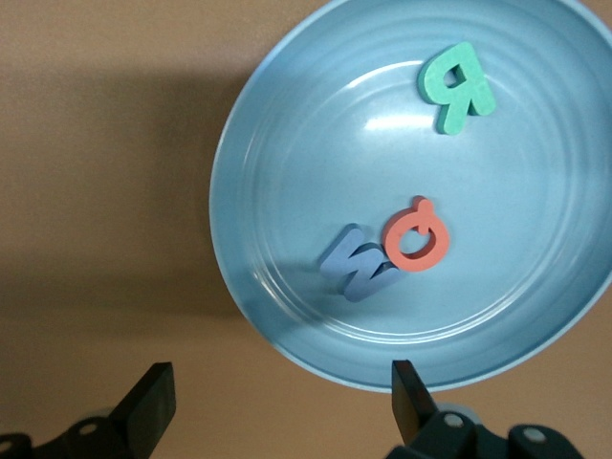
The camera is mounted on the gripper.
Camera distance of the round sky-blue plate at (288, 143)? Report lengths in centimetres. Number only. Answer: 17.1
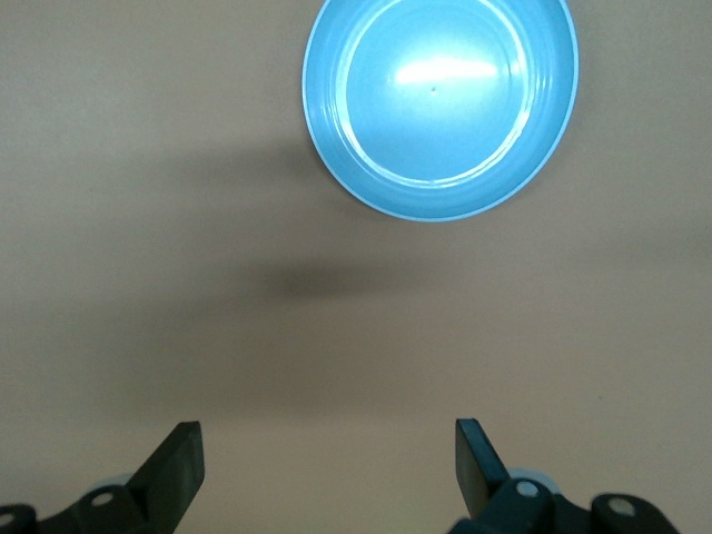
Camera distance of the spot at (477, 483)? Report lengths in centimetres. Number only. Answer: 12.0
